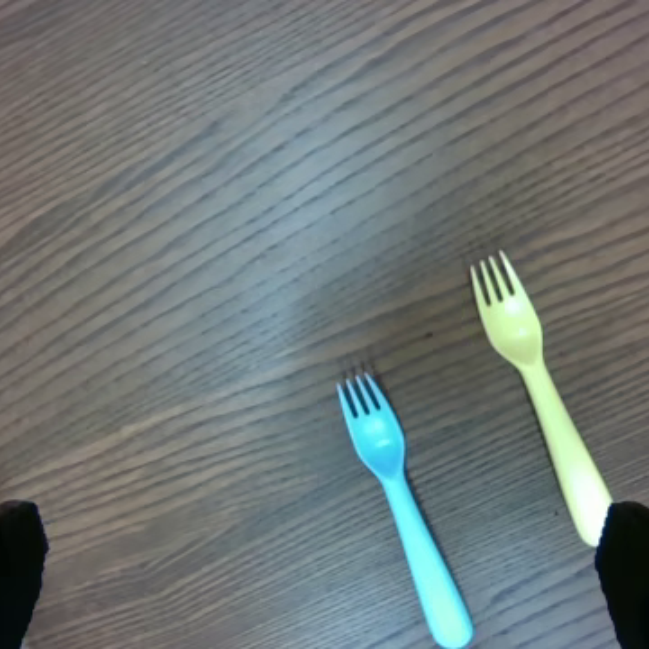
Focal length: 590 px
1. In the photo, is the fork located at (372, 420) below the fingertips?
no
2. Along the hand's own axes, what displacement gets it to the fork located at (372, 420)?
29 mm to the right / 96 mm down / 176 mm forward
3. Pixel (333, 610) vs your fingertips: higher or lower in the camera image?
lower
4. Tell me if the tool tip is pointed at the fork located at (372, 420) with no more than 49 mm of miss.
no
